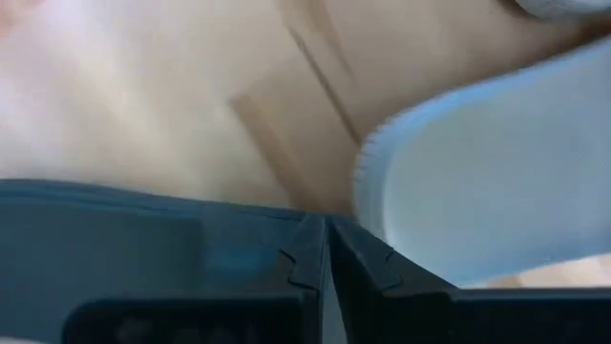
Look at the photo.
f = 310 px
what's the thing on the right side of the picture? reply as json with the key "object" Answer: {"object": "pale whitish-blue item with a rounded corner and a light blue edge"}
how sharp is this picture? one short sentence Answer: it's pretty blurry, with soft edges all over.
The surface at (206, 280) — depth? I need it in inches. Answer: 6.0 inches
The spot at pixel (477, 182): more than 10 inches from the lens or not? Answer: no
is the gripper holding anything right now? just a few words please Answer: doesn't look like it
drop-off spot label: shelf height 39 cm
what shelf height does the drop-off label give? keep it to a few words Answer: 39 cm
